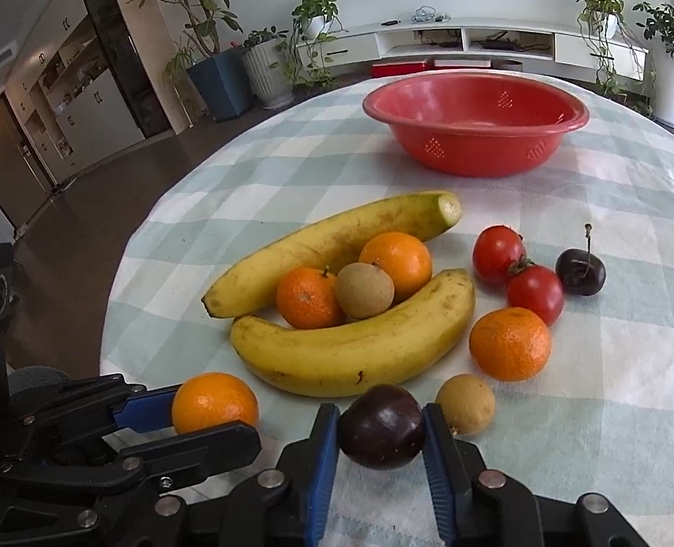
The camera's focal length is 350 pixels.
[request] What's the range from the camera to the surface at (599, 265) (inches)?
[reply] Measured from the camera, the surface at (599, 265) is 5.8 in away.
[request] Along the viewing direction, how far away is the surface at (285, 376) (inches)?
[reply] The z-distance from the camera to the surface at (285, 376) is 6.0 in.
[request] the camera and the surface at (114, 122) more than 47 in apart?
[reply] yes
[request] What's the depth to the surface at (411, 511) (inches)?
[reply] The surface at (411, 511) lies at roughly 4.4 in from the camera.
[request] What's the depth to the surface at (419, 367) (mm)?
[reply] From where the picture was taken, the surface at (419, 367) is about 146 mm away.
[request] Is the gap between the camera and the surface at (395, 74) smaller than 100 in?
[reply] yes
